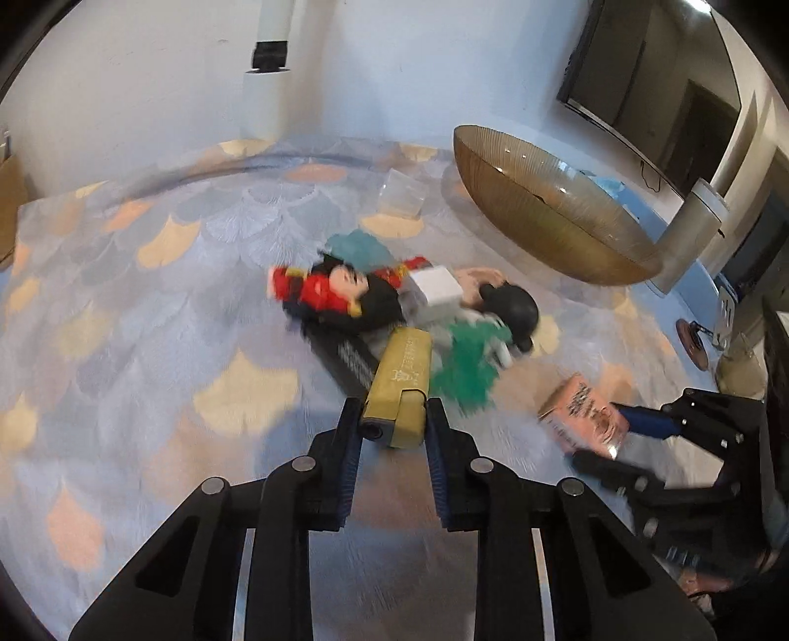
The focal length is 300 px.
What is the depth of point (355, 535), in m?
0.109
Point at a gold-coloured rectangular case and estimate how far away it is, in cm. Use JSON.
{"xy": [402, 380], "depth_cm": 12.3}
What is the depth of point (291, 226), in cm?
20.1
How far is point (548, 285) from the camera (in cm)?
24.6
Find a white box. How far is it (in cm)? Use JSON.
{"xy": [439, 286], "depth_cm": 17.6}
